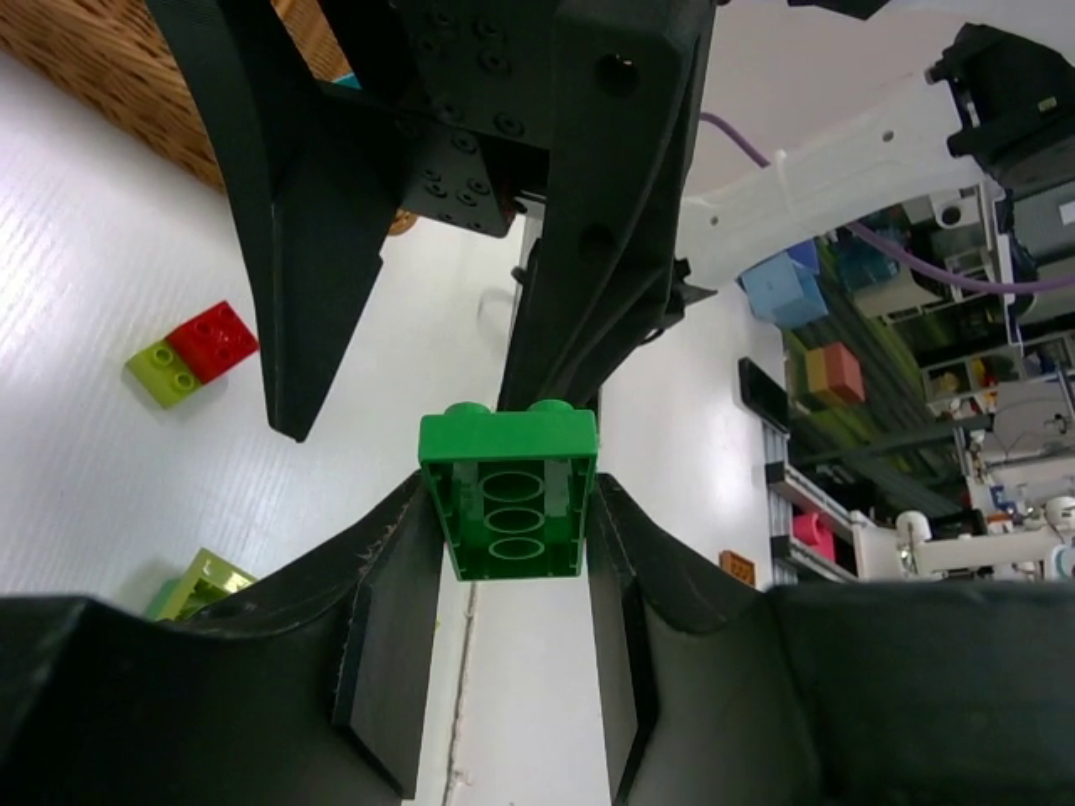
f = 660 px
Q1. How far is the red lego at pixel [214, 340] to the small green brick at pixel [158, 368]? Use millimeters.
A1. 30 mm

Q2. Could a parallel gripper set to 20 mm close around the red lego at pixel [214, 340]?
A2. no

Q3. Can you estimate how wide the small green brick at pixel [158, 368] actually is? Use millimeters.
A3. 30 mm

